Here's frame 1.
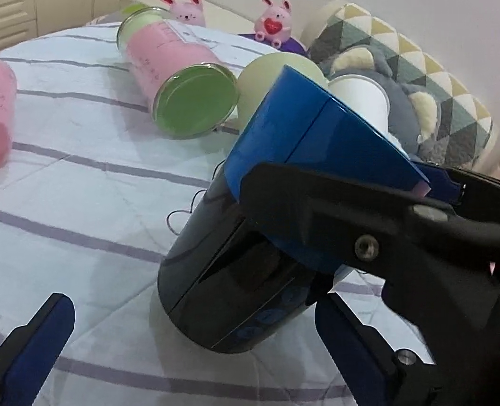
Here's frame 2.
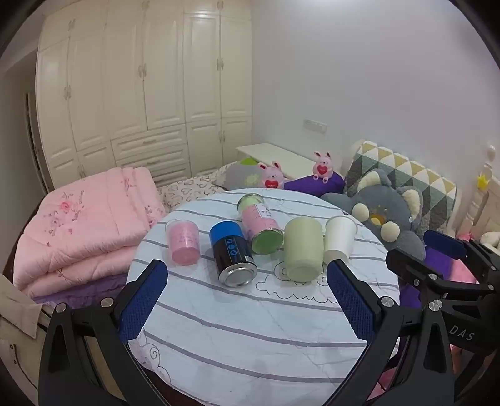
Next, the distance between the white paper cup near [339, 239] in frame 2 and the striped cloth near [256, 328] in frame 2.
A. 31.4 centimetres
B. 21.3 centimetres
B. 21.3 centimetres
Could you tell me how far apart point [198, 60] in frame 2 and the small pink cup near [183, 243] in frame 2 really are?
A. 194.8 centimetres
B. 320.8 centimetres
A. 194.8 centimetres
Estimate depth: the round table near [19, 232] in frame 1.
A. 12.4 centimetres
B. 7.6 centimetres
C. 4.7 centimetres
A. 12.4 centimetres
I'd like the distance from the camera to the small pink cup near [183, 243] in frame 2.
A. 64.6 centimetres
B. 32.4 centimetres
B. 32.4 centimetres
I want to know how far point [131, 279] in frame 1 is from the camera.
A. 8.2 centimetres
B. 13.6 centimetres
B. 13.6 centimetres
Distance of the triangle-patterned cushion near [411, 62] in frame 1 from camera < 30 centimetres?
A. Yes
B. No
B. No
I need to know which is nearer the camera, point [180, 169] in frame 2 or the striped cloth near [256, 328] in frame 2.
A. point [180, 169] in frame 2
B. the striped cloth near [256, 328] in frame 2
B. the striped cloth near [256, 328] in frame 2
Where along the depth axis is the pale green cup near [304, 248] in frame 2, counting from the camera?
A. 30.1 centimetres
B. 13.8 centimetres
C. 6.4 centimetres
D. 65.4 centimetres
A. 30.1 centimetres
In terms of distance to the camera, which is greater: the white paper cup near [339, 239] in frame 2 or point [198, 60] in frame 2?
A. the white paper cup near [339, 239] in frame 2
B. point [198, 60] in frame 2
B. point [198, 60] in frame 2
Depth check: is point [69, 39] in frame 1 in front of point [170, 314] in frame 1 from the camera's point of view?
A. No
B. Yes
A. No
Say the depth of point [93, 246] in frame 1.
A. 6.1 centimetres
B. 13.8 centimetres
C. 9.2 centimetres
B. 13.8 centimetres
